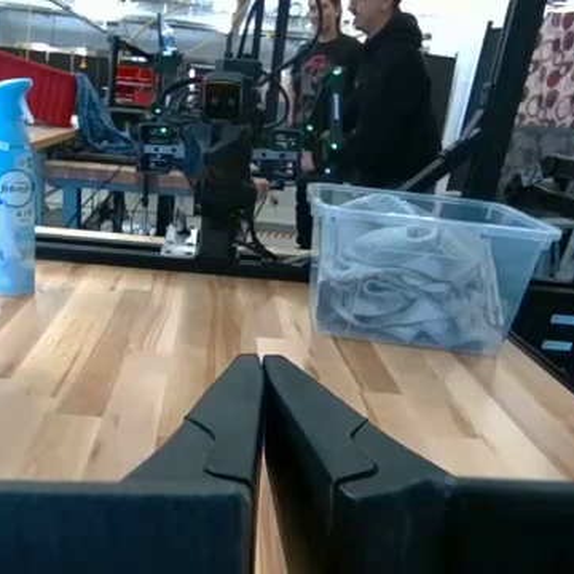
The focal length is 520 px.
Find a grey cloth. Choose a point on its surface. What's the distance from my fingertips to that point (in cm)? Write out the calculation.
Where the fingertips would meet: at (266, 381), depth ≈ 11.0 cm
Grey cloth: at (408, 287), depth ≈ 57.4 cm
Forward = object depth - fingertip depth = 57.4 - 11.0 = 46.4 cm
Right of the fingertips ≈ 20.1 cm
Down from the fingertips ≈ -2.3 cm
Total distance = √(forward² + right² + down²) = √(46.4² + 20.1² + (-2.3)²) = 50.6 cm
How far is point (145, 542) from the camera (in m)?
0.035
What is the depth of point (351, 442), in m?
0.067
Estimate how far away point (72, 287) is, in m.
0.666
